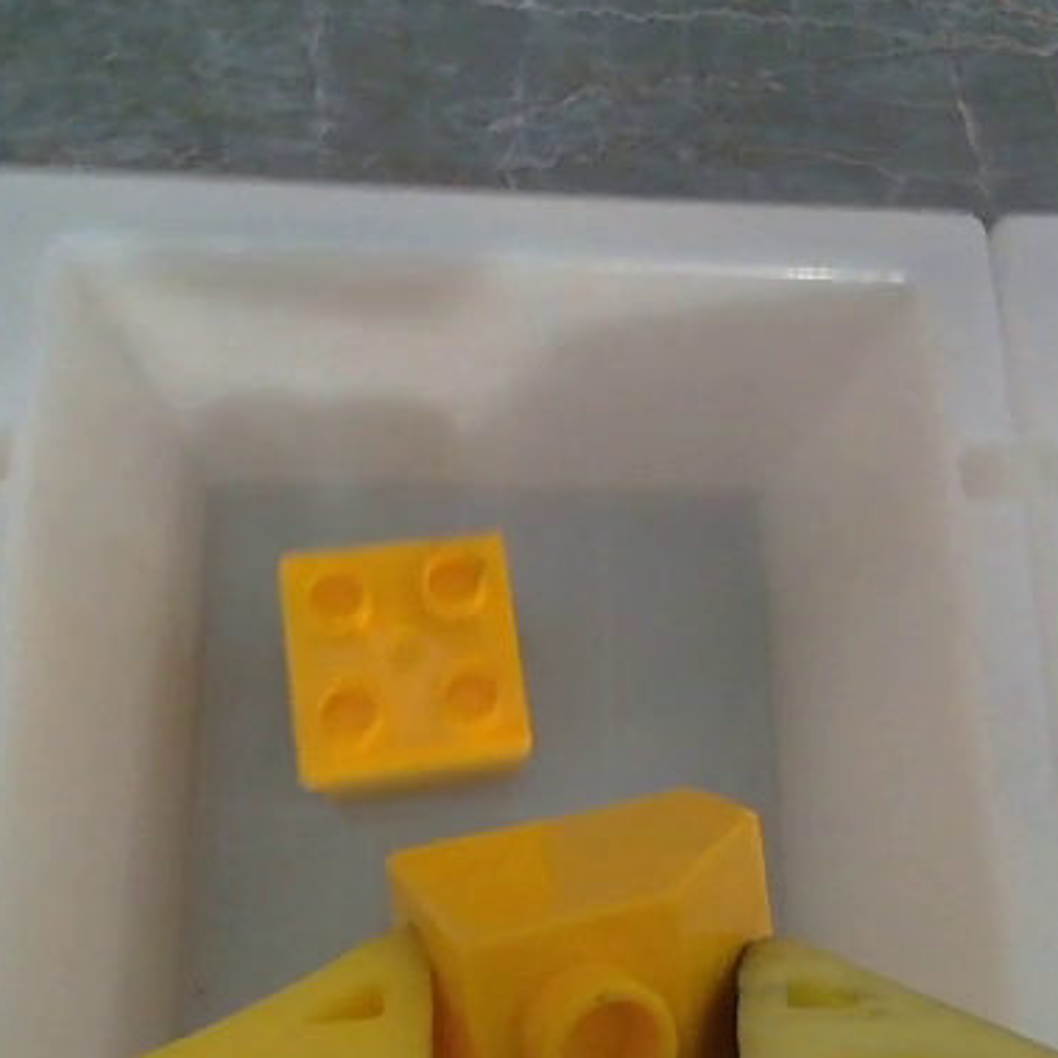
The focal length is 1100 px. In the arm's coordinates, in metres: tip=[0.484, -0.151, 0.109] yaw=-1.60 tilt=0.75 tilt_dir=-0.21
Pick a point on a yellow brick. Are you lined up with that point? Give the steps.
Yellow brick: pixel (590, 961)
Spot straight below the gripper: (608, 1000)
Offset right in the image ≈ -0.003 m
Offset up in the image ≈ 0.004 m
Image right, in the arm's axes = (cos(yaw), sin(yaw)) = (cos(-1.60), sin(-1.60)) = (-0.029, -1.000)
Image up, in the arm's axes = (-sin(yaw), cos(yaw)) = (1.000, -0.029)
Move = offset right × image right + offset up × image up = -0.003 × (-0.029, -1.000) + 0.004 × (1.000, -0.029) = (0.004, 0.003) m
New position = tip + move = (0.484, -0.151) + (0.004, 0.003) = (0.488, -0.148) m
Distance to move = √(0.004² + 0.003²) = 0.005 m
Lined up (within 0.02 m)? 0.005 < 0.02, so yes
